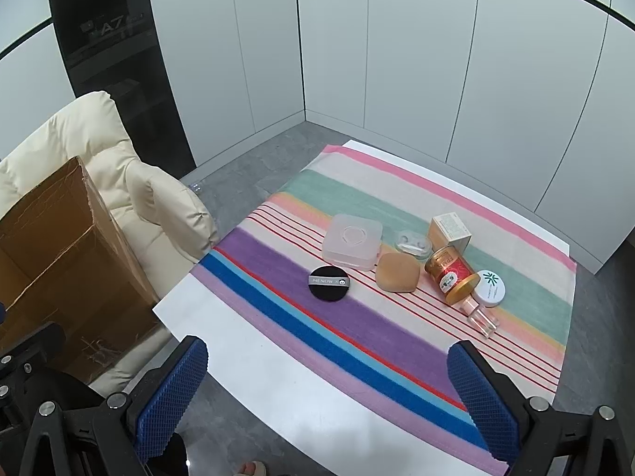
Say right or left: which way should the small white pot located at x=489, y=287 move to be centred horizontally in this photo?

left

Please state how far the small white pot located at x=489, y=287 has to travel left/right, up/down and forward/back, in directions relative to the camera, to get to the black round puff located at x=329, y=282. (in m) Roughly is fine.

left: 0.23, then up: 0.01, then forward: 0.02

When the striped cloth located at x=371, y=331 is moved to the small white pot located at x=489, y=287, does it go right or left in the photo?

right

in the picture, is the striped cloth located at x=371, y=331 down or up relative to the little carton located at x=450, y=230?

down

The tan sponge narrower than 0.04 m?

no

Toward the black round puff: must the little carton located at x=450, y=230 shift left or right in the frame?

left

